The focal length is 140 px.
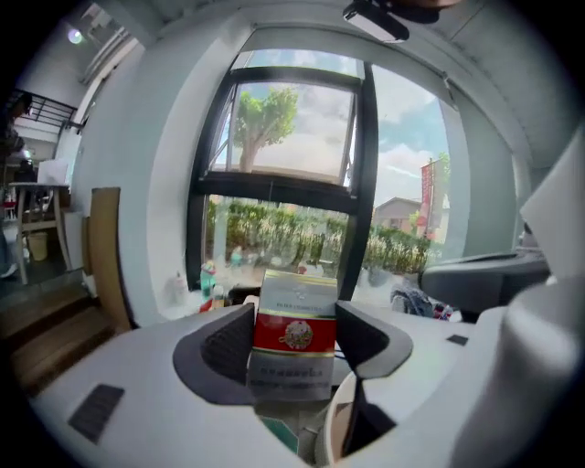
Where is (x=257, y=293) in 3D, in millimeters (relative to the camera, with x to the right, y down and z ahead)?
(-168, 280, 618)

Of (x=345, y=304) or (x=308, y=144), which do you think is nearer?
(x=345, y=304)

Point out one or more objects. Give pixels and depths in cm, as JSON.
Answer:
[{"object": "small red-and-white cardboard box", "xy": [294, 334], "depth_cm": 9.3}]

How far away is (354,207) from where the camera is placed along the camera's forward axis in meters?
0.649

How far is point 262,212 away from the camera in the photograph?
0.847 metres

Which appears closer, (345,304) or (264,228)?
(345,304)

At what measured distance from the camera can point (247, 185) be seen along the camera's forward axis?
656 millimetres

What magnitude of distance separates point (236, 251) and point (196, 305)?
1.400ft

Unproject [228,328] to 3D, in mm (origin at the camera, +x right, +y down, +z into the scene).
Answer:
(-40, 58, 71)

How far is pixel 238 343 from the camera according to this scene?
0.080 metres

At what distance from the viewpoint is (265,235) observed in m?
0.881

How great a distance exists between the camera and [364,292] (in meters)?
0.812

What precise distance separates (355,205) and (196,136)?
3.043 feet

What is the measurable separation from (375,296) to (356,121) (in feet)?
3.569

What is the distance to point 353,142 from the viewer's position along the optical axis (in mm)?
626

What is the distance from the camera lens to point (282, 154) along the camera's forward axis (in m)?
0.702

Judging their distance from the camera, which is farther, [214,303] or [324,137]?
[324,137]

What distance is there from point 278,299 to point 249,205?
823mm
